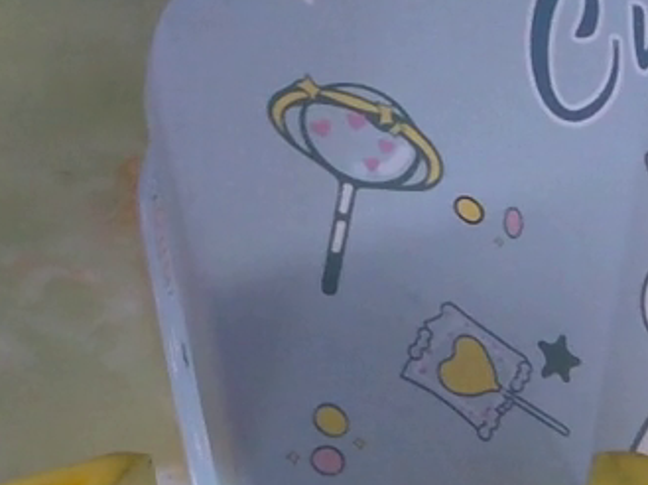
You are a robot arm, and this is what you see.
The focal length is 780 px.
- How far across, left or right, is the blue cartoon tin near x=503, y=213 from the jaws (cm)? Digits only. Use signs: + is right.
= 1.7
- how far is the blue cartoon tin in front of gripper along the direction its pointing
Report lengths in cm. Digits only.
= 1.7
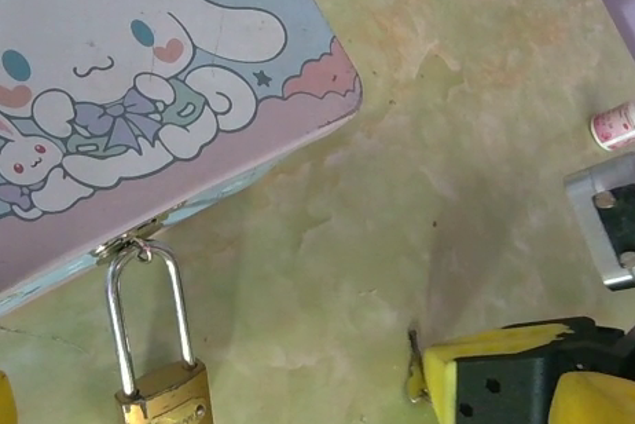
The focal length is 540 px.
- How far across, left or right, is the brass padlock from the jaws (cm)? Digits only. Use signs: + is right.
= -3.6
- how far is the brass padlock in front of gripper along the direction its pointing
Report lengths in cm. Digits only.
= 4.5
